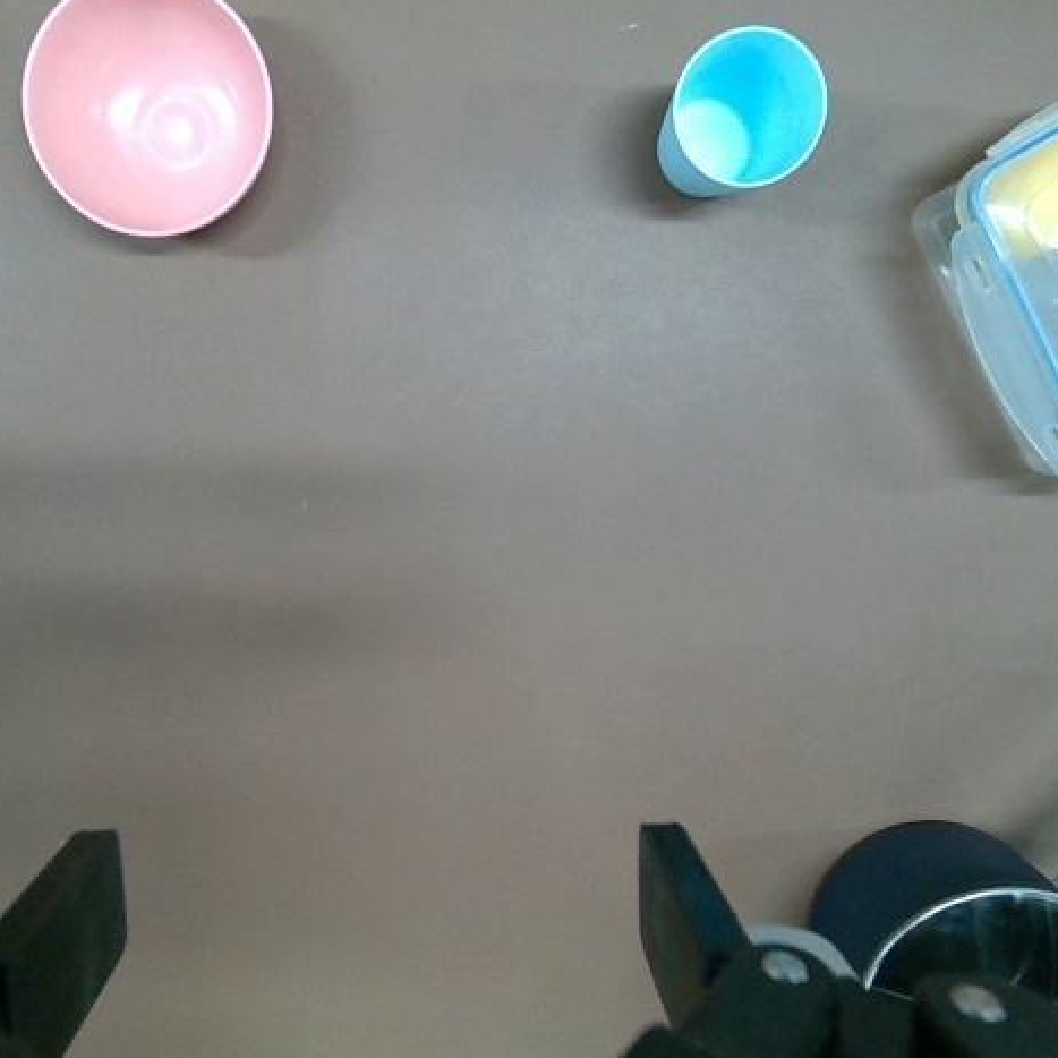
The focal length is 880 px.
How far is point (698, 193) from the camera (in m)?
0.50
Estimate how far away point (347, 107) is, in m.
0.51
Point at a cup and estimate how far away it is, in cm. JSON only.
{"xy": [746, 112], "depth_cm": 48.9}
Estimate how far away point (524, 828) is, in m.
0.58
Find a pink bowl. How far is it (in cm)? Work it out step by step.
Position in the image: (148, 82)
Edges: (23, 103), (270, 103)
Span in the image = 270 − 23 = 247 px
True span ≈ 13.0 cm
Distance from the camera = focal length × true span ÷ span in the image = 880 × 13.0 ÷ 247 = 46.3 cm
